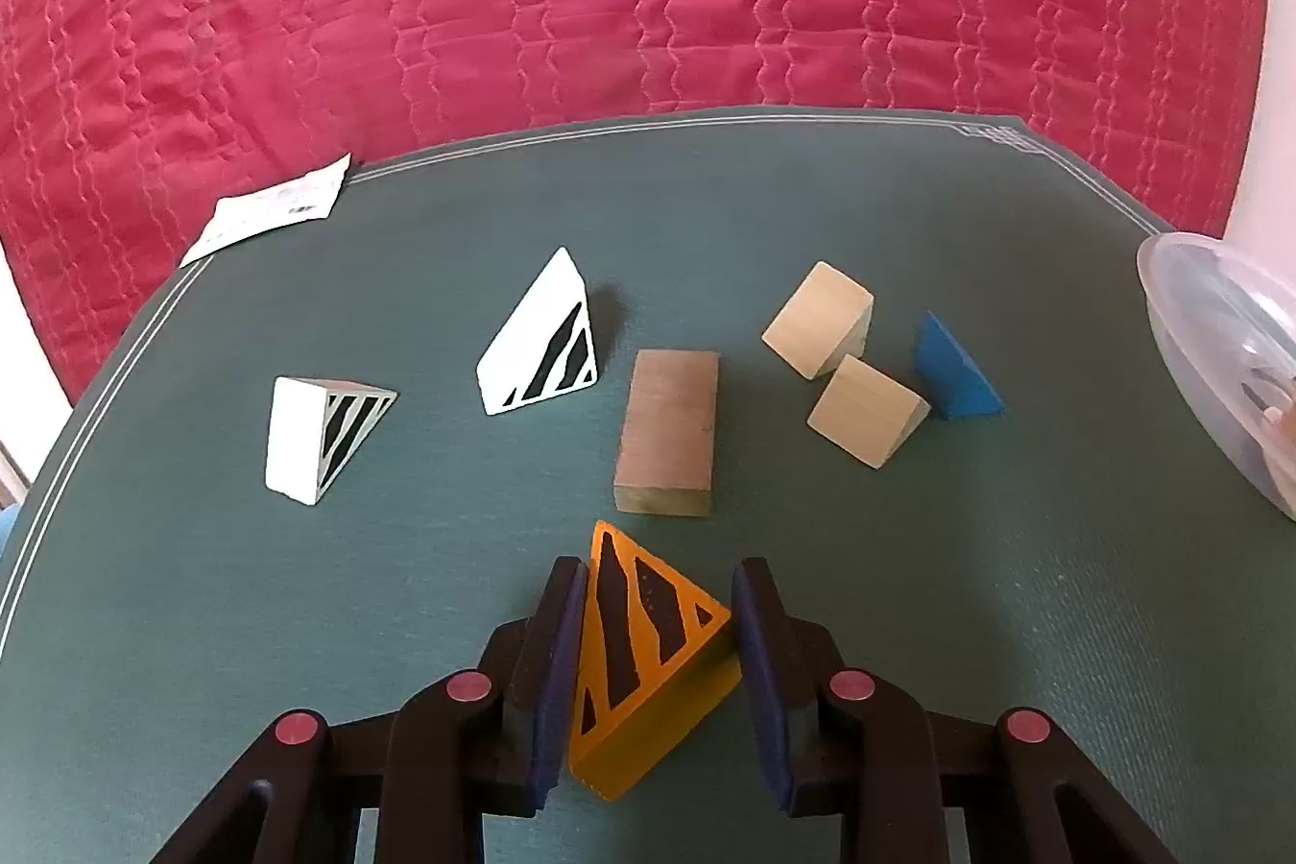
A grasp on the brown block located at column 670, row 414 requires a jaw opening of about 2.7 cm.
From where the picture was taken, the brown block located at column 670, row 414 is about 18.2 cm away.
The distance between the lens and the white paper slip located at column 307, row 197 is 38.0 cm.
